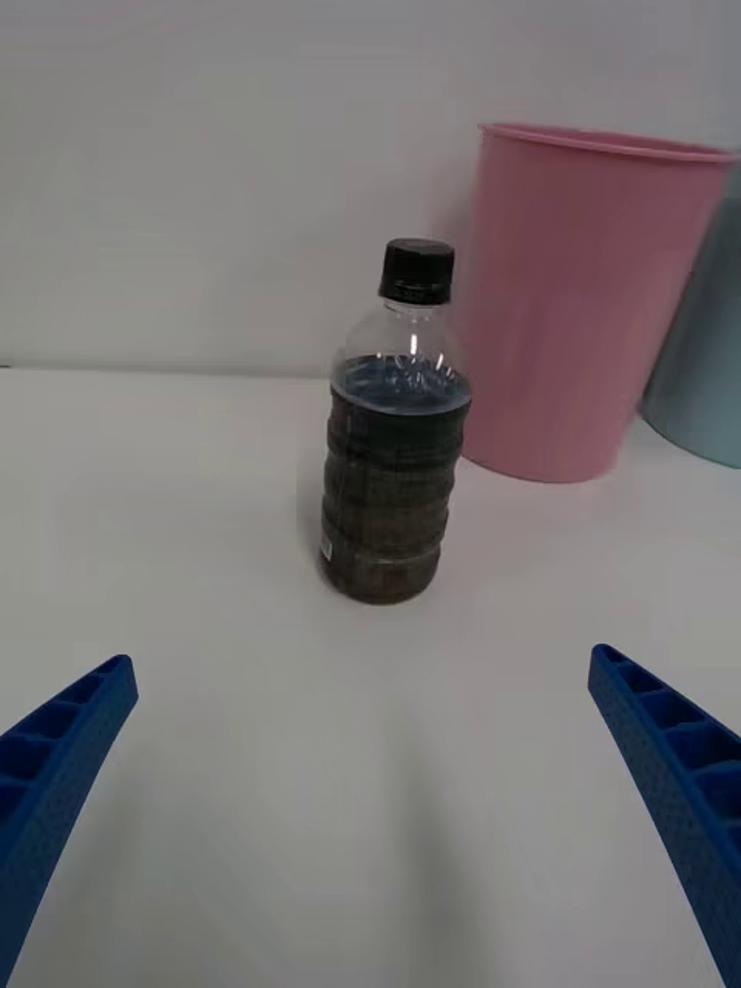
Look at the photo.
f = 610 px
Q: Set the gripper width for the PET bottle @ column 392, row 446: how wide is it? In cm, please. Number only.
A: 6.4
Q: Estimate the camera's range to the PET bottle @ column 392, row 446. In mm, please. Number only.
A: 276
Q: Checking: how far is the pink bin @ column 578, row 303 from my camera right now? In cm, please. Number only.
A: 38.2
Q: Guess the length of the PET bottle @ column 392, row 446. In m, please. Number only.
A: 0.183
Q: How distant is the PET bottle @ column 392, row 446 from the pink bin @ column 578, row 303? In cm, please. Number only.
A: 18.9
